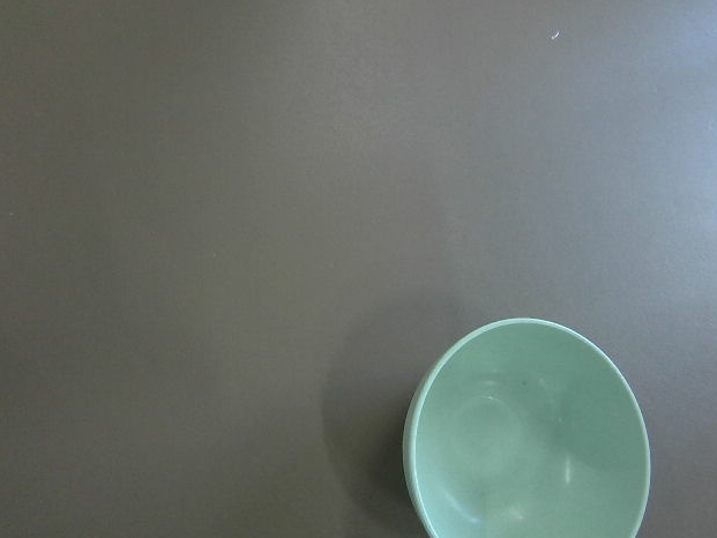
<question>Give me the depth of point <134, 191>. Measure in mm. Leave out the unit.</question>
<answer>298</answer>
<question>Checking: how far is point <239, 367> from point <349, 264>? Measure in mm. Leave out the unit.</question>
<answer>87</answer>
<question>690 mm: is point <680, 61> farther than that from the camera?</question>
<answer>No</answer>
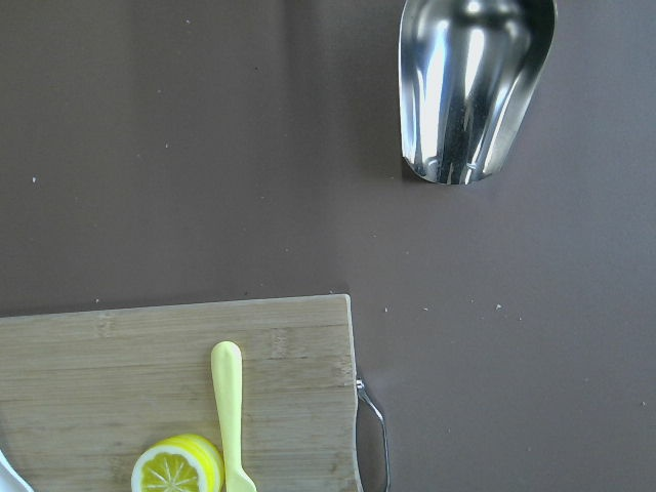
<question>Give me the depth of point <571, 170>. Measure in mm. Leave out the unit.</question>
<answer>337</answer>
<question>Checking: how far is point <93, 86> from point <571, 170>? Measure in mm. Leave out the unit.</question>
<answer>367</answer>
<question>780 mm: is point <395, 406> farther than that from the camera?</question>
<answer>No</answer>
